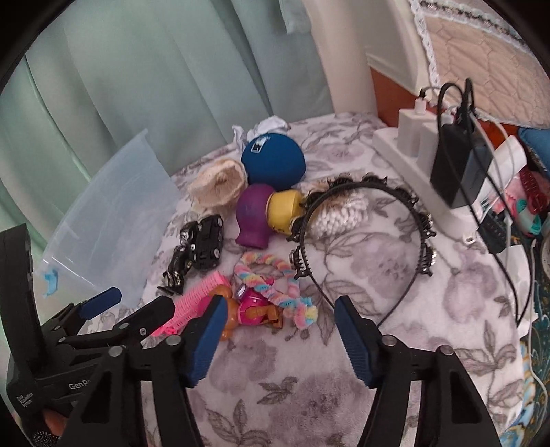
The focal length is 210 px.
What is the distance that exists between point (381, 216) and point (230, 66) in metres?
0.351

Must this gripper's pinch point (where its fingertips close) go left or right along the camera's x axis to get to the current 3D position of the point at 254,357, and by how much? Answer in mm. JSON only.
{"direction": "left", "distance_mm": 21}

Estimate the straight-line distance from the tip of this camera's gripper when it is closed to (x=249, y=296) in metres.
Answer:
0.049

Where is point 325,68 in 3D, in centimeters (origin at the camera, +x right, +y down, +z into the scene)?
(9.5, -34.3, 30.5)

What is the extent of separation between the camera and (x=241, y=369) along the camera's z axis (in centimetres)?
15.6

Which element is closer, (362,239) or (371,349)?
(371,349)

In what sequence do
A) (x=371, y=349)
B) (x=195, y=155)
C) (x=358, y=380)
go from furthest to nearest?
(x=195, y=155)
(x=358, y=380)
(x=371, y=349)

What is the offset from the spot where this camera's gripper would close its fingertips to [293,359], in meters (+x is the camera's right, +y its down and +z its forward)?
(0.011, 0.057, 0.018)

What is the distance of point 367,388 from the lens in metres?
0.113

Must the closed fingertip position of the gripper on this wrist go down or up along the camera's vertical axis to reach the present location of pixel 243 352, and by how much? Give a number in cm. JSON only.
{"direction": "down", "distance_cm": 6.1}

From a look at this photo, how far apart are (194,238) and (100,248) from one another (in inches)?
5.45

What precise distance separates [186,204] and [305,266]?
0.280m

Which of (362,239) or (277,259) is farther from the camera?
(277,259)

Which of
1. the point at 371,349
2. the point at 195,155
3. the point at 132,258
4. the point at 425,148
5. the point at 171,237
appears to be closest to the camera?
the point at 371,349

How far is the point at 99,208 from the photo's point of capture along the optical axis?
0.675ft

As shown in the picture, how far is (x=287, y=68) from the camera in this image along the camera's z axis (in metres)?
0.290

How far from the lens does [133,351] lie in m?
0.064

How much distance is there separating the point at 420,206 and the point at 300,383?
0.202m

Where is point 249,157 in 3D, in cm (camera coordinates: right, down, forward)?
(-3.2, -9.6, 22.5)

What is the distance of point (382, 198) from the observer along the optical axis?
0.206 m

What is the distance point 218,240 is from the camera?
0.243 m

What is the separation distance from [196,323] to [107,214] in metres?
0.253

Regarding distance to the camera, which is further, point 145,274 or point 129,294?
point 145,274

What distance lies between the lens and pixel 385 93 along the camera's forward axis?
0.254 m

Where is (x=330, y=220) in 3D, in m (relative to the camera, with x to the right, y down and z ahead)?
(0.049, -0.019, 0.190)

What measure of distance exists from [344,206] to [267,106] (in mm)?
306

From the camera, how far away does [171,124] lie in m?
0.365
